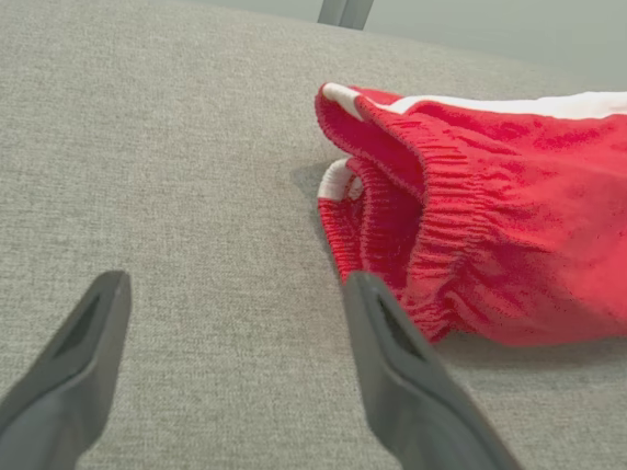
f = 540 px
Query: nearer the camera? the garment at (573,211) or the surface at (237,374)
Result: surface at (237,374)
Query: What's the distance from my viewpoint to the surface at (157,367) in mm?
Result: 154
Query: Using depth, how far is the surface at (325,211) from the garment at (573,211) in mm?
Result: 86
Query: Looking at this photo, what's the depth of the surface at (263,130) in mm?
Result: 259
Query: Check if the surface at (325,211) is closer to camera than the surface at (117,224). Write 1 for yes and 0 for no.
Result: 0
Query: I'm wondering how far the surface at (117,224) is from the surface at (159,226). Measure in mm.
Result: 15
